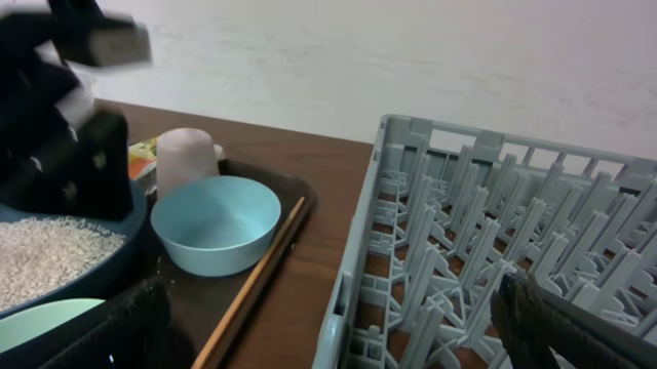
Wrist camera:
In photo terms, if a rope tied to the brown tray @ x=201, y=295 is pulled leftwards, does the brown tray @ x=201, y=295 move away from the centre or toward the centre?
=> away from the centre
Where should a text box go to avoid covering the chopstick @ x=216, y=347, left or right?
=> right
Would the chopstick @ x=216, y=347 appear on the right or left if this photo were shown unmirrored?
=> left
If an object at the centre and the rice @ x=51, y=247 were listed from right to left, would the rice @ x=51, y=247 be listed before or after the centre object?
=> after
